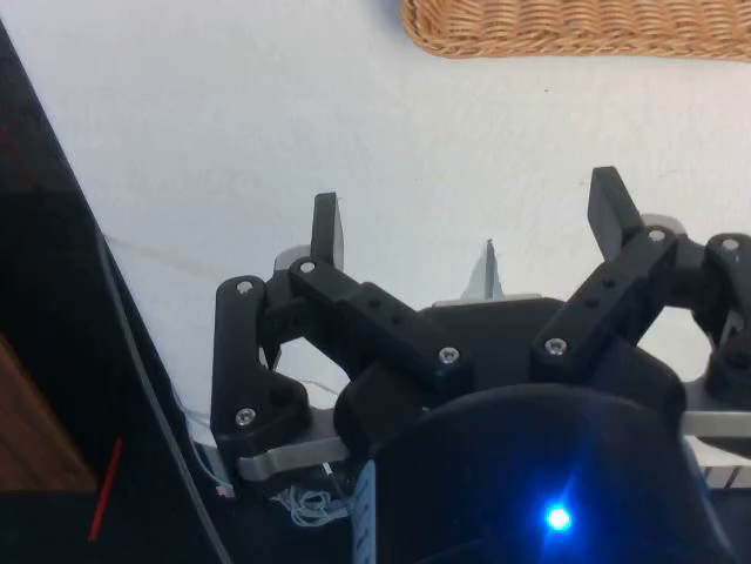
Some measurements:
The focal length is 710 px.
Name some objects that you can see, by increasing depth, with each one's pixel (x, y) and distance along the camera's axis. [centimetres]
1. brown wicker basket: [460, 28], 49.9 cm
2. brown wooden board: [36, 452], 105.3 cm
3. red stick: [106, 490], 111.7 cm

